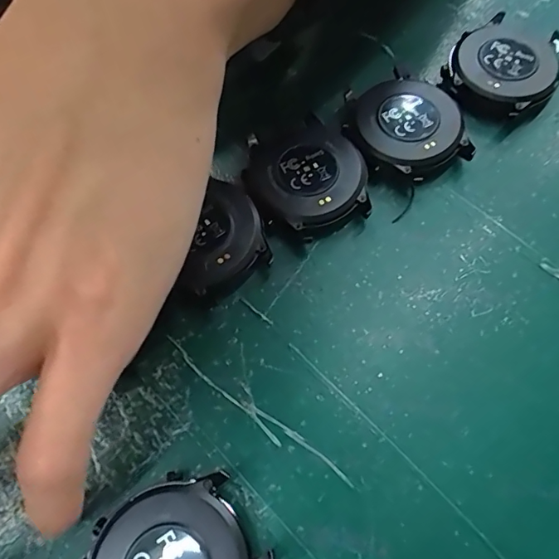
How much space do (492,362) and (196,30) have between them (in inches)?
5.24

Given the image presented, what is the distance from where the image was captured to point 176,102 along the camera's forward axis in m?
0.116

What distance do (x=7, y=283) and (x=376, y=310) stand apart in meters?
0.113

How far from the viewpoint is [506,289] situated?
166 millimetres

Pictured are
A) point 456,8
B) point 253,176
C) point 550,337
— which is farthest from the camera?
point 456,8

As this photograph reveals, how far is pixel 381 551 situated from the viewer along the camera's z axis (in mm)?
139

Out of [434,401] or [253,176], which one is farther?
[253,176]

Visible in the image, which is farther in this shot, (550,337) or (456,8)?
(456,8)

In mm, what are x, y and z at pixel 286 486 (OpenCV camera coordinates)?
(2, 64, 148)

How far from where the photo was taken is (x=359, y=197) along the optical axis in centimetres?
17.6

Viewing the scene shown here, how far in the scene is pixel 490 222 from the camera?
0.178 metres

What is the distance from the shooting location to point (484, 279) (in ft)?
0.554

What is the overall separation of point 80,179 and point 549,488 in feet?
0.515

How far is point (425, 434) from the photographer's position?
0.491 feet

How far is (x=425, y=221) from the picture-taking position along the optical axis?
178mm

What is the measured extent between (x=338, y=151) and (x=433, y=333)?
77 mm

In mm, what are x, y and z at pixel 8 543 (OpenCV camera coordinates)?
(-82, 80, 147)

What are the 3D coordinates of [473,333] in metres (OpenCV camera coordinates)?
(0.066, 0.019, 0.161)

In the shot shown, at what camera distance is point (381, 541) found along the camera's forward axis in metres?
0.139

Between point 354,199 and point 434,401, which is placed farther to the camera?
point 354,199

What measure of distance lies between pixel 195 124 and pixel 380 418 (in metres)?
0.105

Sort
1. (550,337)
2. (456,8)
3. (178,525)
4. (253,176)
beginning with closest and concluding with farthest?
(178,525) < (550,337) < (253,176) < (456,8)
